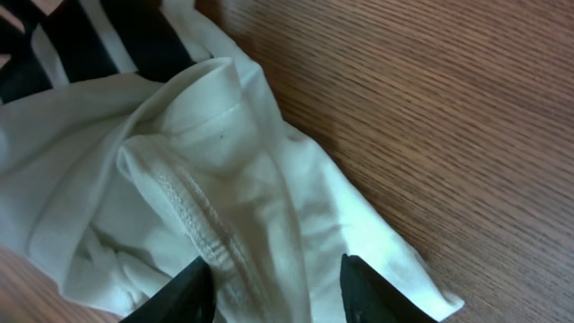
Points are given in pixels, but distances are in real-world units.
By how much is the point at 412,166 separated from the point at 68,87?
0.175 m

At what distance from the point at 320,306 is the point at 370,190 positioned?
0.067 m

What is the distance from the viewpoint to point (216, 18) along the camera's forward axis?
167mm

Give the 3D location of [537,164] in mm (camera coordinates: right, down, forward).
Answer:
(114, 2, 129)

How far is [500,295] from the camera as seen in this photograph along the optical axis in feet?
0.451

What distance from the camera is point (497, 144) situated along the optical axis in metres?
0.133

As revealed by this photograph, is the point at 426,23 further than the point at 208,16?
No

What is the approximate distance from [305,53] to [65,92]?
4.84 inches

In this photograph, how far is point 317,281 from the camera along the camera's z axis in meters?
0.150

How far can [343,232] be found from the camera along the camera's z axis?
149 millimetres

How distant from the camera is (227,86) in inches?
5.29

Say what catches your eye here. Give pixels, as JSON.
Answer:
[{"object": "bunched stitched hem", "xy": [194, 215]}]

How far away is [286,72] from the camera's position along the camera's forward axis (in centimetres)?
15.8

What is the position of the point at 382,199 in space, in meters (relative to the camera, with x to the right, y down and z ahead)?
(0.050, 0.020, 0.149)

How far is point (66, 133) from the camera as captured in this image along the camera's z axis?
147 mm

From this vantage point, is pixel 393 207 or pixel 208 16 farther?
pixel 208 16

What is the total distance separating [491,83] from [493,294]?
3.93 inches
